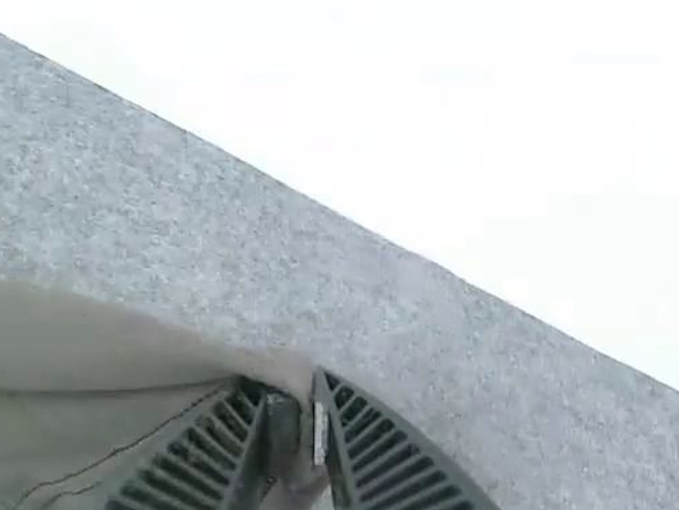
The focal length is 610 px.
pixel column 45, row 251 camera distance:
38.0 centimeters.
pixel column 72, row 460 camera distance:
29.1 centimeters.
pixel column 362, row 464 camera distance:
10.1 centimeters.
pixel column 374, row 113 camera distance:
44.1 centimeters.
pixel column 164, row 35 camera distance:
43.9 centimeters.
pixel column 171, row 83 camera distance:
45.5 centimeters.
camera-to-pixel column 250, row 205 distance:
45.1 centimeters.
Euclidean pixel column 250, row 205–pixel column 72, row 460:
21.8 centimeters.
